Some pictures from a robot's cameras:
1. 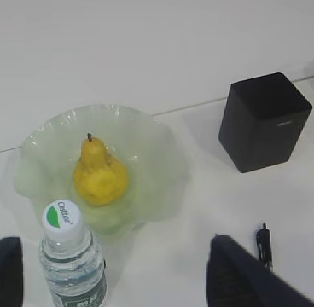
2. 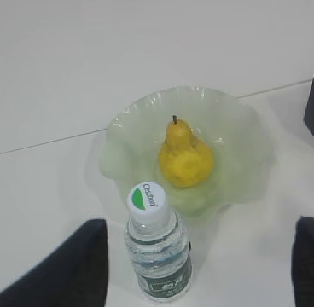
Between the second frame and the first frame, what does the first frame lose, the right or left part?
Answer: left
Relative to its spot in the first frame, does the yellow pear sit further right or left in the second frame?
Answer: right
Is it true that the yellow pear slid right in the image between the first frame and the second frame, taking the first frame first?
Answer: yes
